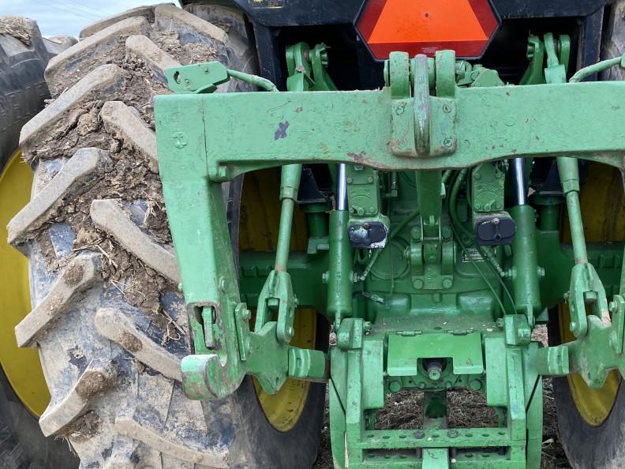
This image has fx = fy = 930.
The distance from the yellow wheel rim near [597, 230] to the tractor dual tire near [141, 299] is 5 ft.
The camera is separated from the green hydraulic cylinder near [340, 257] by 9 ft.
